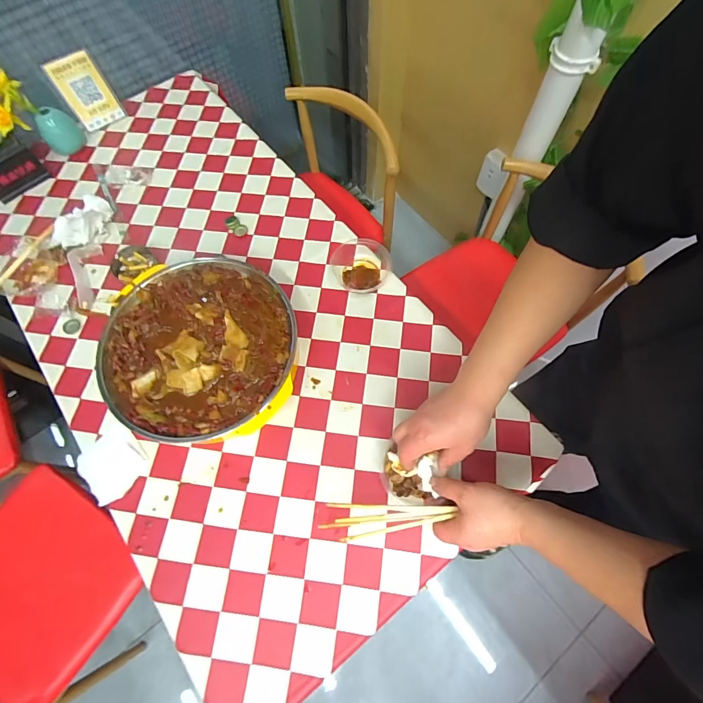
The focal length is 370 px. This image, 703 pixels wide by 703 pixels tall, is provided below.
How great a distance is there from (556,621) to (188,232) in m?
1.490

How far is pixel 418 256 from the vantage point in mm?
1606

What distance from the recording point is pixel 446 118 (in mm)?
1326

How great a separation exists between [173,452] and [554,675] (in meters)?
1.269

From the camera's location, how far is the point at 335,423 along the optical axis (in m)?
0.597

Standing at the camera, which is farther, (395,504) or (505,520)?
(395,504)

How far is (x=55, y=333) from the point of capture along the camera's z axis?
2.174ft

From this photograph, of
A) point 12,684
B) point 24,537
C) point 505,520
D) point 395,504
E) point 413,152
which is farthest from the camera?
point 413,152

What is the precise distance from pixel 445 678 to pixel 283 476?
3.127 ft

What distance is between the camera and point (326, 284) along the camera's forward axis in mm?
696

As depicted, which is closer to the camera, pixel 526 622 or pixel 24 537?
pixel 24 537

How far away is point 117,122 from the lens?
87.9 cm

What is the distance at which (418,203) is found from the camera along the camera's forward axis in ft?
5.051

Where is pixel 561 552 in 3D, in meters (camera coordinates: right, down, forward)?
(0.217, 0.208, 0.385)

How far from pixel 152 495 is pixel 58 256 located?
1.642 ft

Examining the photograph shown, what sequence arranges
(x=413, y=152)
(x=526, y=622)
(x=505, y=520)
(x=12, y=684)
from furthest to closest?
(x=413, y=152) → (x=526, y=622) → (x=12, y=684) → (x=505, y=520)

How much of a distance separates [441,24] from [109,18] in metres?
0.972

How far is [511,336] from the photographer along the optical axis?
41.5cm

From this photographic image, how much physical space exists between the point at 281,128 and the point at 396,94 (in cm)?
76.3

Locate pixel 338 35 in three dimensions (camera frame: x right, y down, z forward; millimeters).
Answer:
(-48, -1141, 1344)

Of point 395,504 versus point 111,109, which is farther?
point 111,109

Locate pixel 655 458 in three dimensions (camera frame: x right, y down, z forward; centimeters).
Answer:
(29.9, 10.5, 36.7)

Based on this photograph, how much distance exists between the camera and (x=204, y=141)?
84.3 centimetres
